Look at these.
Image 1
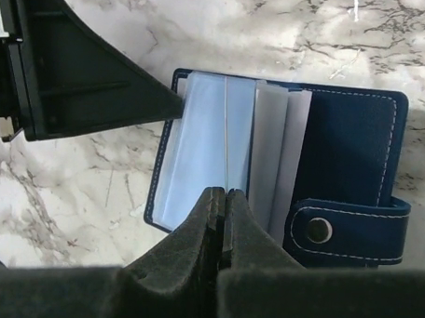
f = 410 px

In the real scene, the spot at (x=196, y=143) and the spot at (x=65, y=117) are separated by 0.071 meters, point to point.
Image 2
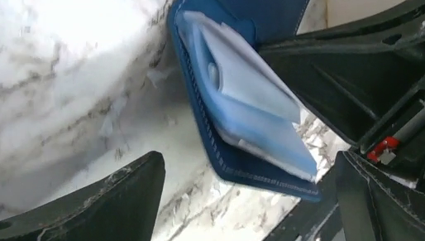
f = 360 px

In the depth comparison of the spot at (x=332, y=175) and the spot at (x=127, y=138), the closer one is the spot at (x=127, y=138).
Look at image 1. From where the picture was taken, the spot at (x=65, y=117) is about 0.220 meters away.
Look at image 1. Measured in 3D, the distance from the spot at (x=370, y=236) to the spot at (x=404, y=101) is 0.061 meters.
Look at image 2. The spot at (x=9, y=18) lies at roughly 0.122 meters from the camera.
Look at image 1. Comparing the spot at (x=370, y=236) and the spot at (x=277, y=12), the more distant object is the spot at (x=277, y=12).
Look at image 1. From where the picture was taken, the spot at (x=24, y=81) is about 0.199 meters away.
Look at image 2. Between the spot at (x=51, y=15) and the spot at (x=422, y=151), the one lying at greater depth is the spot at (x=422, y=151).
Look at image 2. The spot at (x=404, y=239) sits 0.073 meters from the camera.
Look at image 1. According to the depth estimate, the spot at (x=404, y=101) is 0.169 meters from the camera.
